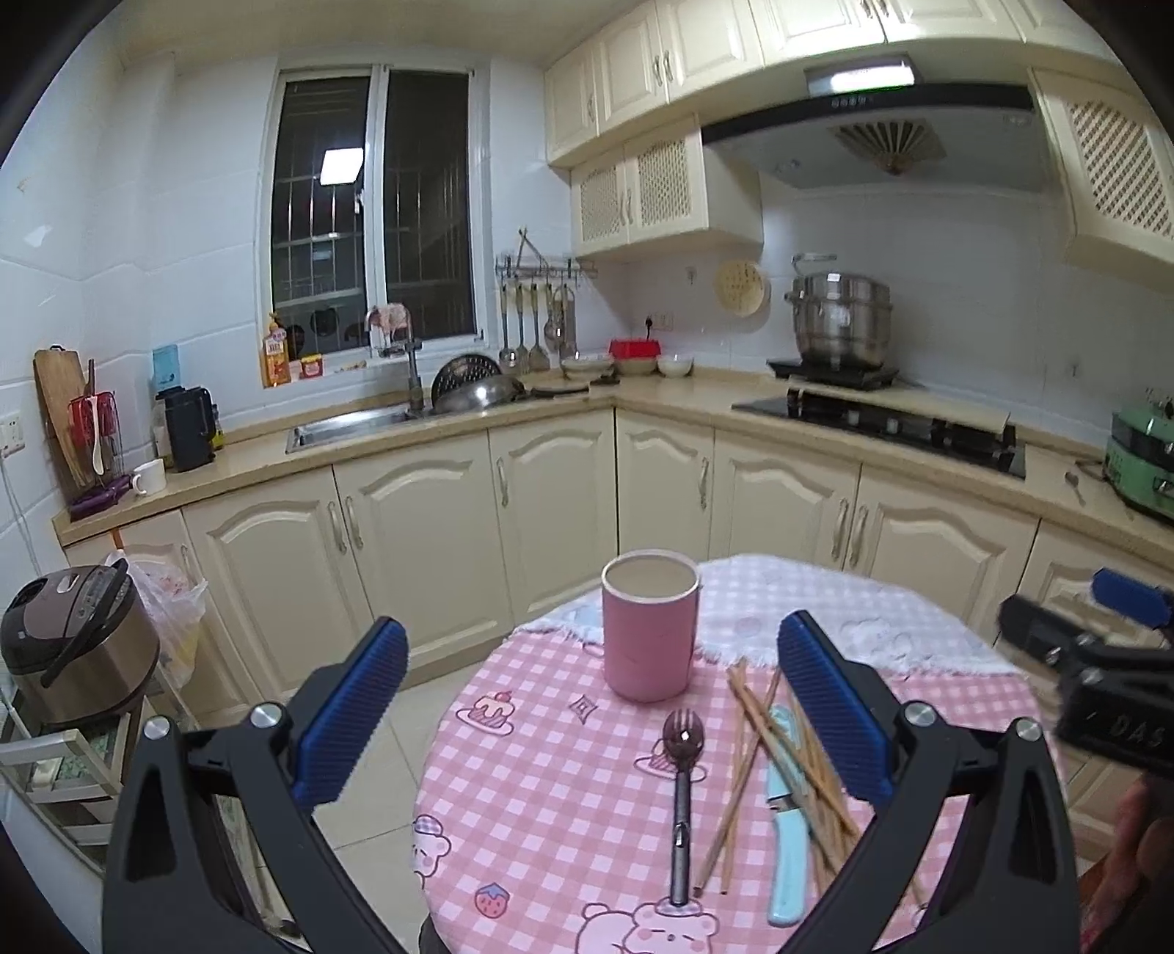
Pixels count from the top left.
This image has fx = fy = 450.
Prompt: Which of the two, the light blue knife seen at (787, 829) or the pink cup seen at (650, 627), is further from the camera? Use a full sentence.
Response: Of the two, the light blue knife seen at (787, 829) and the pink cup seen at (650, 627), the farther is the pink cup.

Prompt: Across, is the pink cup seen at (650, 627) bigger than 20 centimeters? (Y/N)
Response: N

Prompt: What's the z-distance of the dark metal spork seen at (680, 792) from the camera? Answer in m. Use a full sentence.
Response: The camera is separated from the dark metal spork seen at (680, 792) by 0.265 meters.

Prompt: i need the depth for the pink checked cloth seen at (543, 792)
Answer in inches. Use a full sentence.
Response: Along the camera's viewing axis, the pink checked cloth seen at (543, 792) is 10.7 inches out.

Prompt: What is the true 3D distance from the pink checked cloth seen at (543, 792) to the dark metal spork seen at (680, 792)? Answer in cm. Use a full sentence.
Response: A straight line from the pink checked cloth seen at (543, 792) to the dark metal spork seen at (680, 792) would be 9.8 centimeters long.

